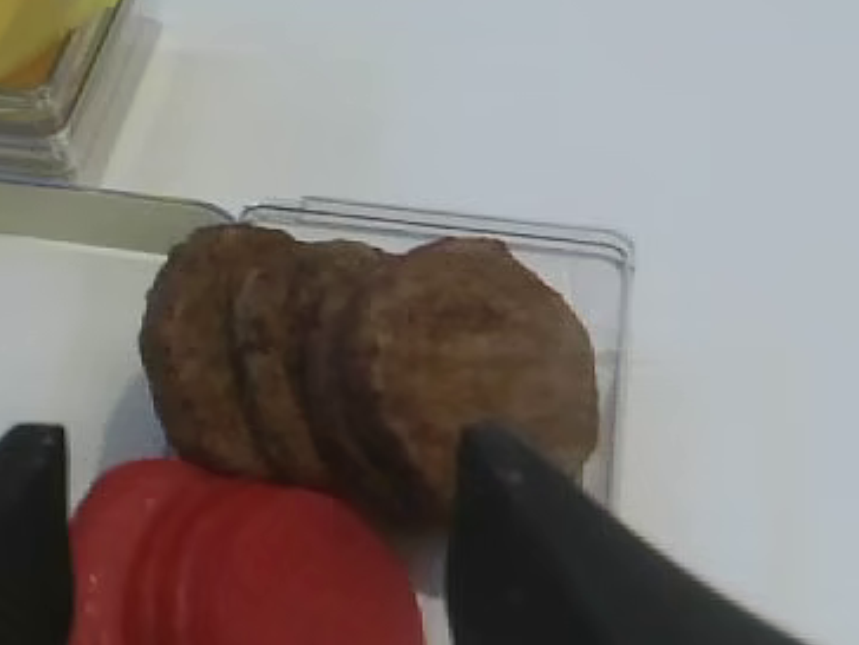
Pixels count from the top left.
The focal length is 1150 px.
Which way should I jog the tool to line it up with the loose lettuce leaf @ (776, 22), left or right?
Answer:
not in the image
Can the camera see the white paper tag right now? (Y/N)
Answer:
N
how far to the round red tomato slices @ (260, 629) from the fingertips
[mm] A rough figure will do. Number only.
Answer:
197
